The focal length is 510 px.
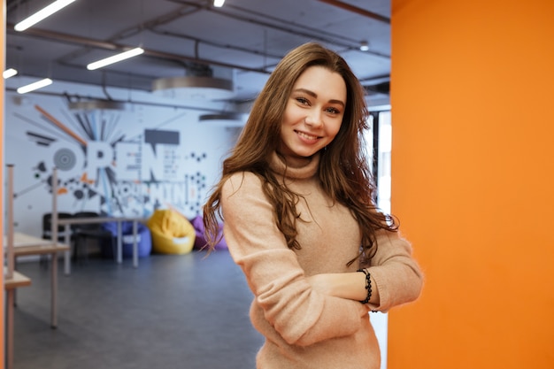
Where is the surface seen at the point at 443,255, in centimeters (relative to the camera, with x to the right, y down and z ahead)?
(90, 38, 275)

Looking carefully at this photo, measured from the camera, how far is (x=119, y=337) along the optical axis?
4.89 m

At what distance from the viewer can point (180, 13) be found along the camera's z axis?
20.7 ft

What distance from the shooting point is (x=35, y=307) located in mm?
6016

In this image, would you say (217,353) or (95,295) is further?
(95,295)

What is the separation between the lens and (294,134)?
1292mm

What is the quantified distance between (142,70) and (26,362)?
6.30m

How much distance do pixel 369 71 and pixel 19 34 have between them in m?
5.84

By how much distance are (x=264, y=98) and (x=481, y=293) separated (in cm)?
181

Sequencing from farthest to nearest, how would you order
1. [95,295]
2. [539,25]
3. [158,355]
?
[95,295]
[158,355]
[539,25]

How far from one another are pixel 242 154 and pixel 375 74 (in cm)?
898

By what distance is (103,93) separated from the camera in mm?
10969

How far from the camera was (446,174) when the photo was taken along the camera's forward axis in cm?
274

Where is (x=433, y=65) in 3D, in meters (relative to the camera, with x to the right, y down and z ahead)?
(0.86, -0.65, 2.81)

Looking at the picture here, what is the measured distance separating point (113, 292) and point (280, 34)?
4.20 m

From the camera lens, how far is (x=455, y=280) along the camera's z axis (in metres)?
2.69

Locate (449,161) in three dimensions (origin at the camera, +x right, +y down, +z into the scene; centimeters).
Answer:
(91, -12, 272)

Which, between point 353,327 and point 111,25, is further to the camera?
point 111,25

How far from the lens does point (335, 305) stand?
3.87ft

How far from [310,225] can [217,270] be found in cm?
739

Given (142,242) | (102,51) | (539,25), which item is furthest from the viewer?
(142,242)

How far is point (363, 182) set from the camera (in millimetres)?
1508

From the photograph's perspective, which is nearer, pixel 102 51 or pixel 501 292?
pixel 501 292
